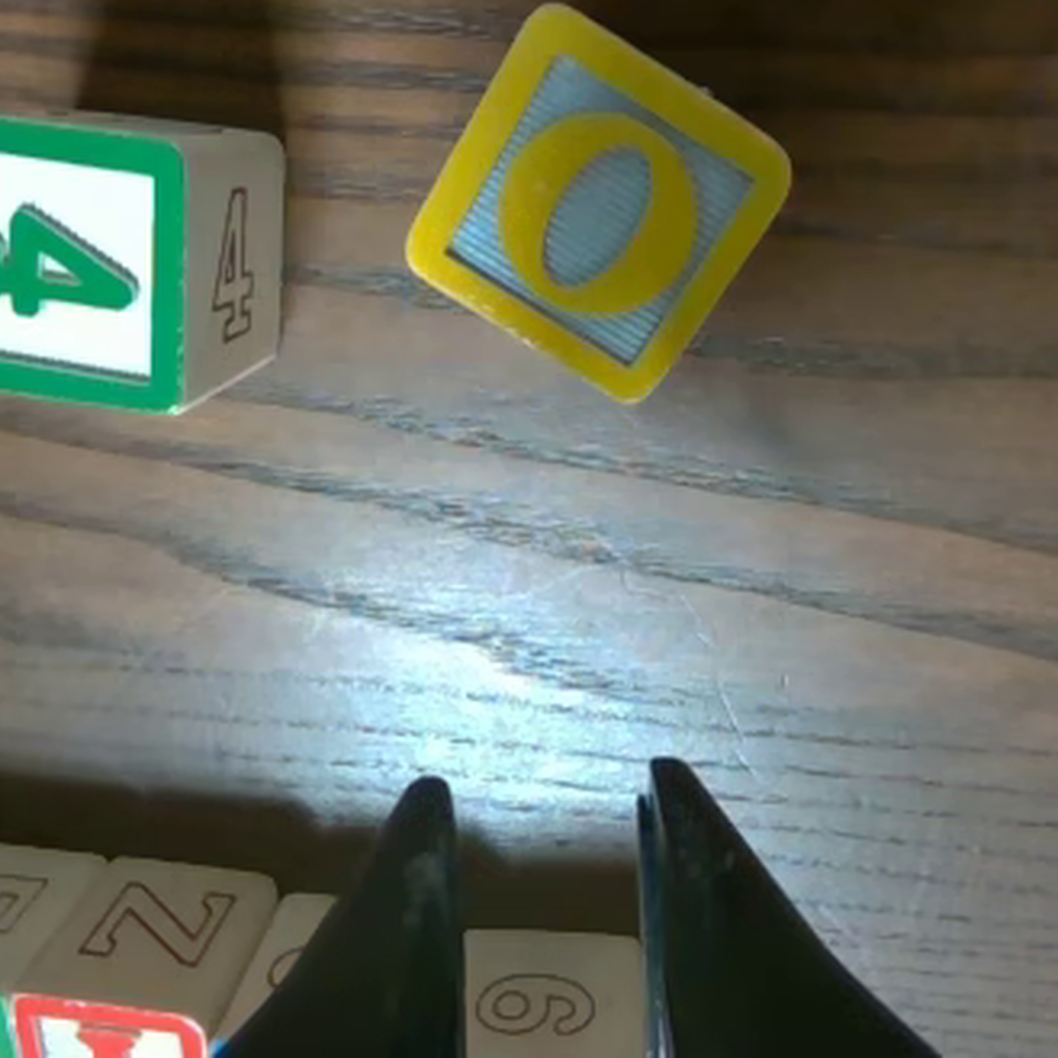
Prompt: Looking at the picture, what's the actual width of the cube near (x=606, y=200) (centimetres)?
Response: 3.0 centimeters.

